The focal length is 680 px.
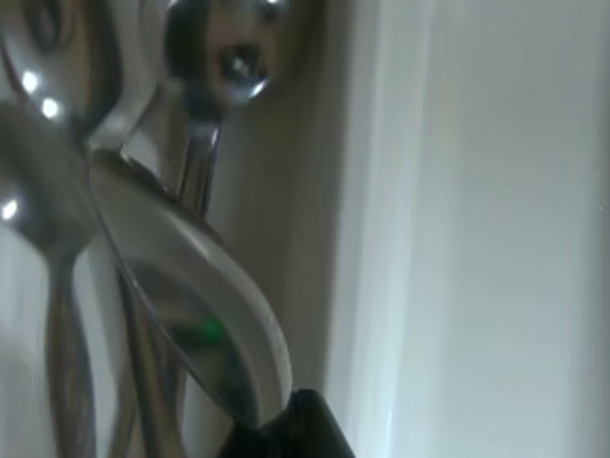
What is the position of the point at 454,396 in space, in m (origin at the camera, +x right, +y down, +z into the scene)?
(0.038, 0.042, 0.174)

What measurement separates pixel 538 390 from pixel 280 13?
4.43 inches

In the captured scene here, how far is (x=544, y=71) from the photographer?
0.540ft

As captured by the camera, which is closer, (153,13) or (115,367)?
(153,13)

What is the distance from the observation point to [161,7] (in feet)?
0.519

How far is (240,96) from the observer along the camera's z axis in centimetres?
16.2

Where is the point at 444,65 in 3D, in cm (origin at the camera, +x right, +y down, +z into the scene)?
(3.4, -4.1, 16.6)

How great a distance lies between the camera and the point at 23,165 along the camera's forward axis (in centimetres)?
16.1

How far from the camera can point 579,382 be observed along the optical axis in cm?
17.1

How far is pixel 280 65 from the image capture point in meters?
0.159

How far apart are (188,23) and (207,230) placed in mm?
52

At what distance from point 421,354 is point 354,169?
5.0cm

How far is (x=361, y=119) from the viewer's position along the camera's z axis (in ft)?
0.530

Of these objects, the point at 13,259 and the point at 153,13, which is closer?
the point at 153,13

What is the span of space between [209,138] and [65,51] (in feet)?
0.129

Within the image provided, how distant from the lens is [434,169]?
169 mm

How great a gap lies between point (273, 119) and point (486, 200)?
56 mm

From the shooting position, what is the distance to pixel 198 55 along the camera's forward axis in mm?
161

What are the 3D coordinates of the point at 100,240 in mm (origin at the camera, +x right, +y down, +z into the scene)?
(-53, 3, 174)

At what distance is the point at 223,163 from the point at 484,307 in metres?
0.074
